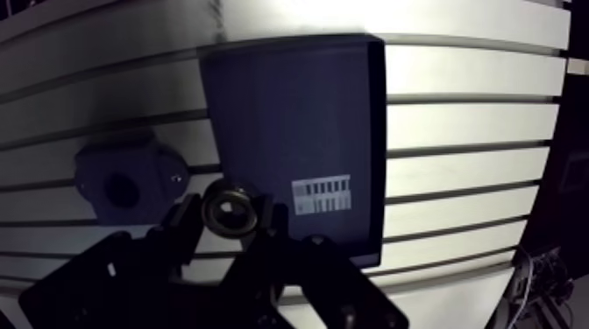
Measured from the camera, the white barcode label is 29 cm away.
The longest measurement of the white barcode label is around 5 cm.
